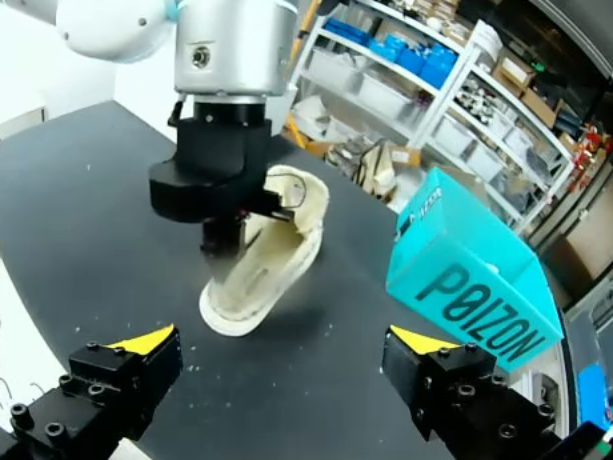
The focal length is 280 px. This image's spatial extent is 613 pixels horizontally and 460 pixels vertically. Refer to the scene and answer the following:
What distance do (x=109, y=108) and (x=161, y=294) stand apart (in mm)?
537

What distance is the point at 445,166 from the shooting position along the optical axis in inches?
72.62

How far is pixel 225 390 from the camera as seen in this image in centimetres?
25.9

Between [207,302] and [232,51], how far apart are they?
263 millimetres

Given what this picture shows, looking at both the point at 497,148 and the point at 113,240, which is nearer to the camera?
the point at 113,240

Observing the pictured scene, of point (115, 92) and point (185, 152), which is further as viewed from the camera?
point (115, 92)

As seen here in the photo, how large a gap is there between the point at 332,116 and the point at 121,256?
2387 mm

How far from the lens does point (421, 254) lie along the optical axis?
0.411 metres

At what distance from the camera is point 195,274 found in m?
0.345

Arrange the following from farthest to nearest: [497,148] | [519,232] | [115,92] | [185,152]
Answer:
[519,232]
[497,148]
[115,92]
[185,152]

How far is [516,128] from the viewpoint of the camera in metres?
1.648

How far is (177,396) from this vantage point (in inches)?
9.09

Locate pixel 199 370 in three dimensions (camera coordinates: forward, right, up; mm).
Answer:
(262, -114, -152)

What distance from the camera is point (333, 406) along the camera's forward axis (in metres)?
0.293

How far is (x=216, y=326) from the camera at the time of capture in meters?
0.299

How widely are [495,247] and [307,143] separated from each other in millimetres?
1985

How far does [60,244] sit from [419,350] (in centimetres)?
41.3

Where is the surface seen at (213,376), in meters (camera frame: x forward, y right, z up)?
(0.264, -0.098, -0.160)

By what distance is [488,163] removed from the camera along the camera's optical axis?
1.837 m

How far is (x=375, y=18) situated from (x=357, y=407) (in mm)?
2637

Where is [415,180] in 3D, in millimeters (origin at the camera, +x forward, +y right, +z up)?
(2115, 872, 394)

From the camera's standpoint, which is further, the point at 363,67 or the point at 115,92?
the point at 363,67

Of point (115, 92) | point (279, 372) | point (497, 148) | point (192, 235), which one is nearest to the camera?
point (279, 372)
